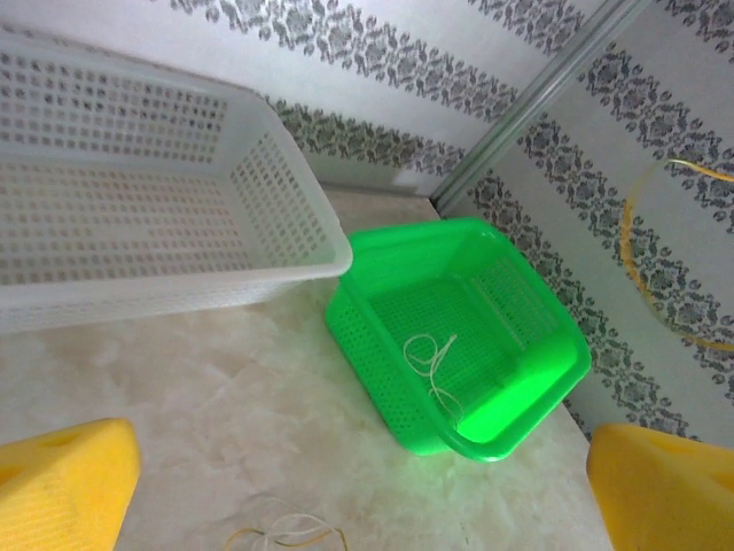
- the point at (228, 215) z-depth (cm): 53
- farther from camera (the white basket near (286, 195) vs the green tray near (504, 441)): white basket
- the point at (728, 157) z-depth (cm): 59
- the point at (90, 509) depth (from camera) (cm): 8
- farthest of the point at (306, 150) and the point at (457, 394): point at (306, 150)
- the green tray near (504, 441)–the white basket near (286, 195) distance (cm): 33
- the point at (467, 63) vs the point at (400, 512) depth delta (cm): 23
